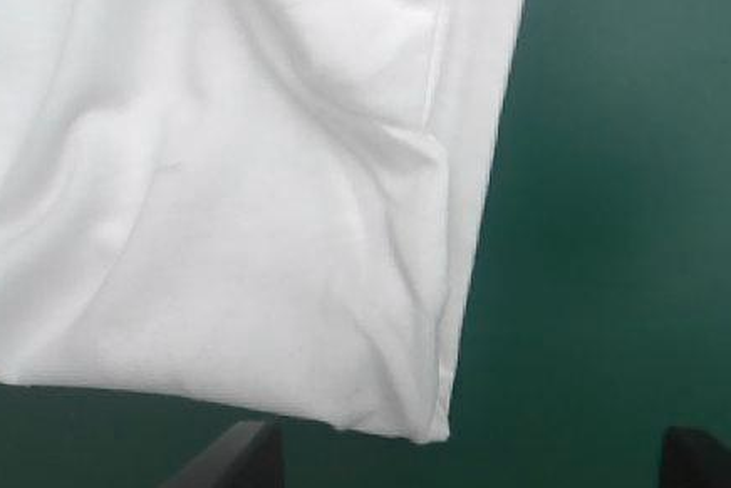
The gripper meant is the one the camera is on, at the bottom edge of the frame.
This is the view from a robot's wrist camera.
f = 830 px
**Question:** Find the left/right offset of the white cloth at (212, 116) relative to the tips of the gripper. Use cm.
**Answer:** 5.5 cm to the left

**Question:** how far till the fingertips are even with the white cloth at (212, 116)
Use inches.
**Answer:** 2.9 in

